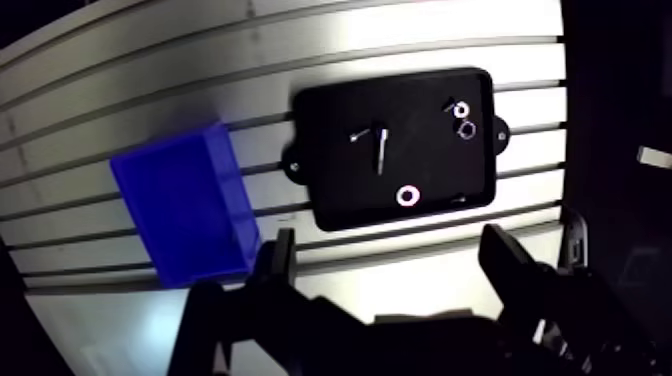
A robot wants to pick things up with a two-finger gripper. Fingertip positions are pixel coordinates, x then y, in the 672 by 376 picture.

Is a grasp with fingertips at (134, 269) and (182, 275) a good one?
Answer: No

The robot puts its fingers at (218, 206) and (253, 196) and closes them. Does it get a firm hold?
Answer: Yes

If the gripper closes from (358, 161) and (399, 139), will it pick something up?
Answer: Yes

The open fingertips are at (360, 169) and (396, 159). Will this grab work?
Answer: Yes

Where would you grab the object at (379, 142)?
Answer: [[364, 158], [398, 130]]

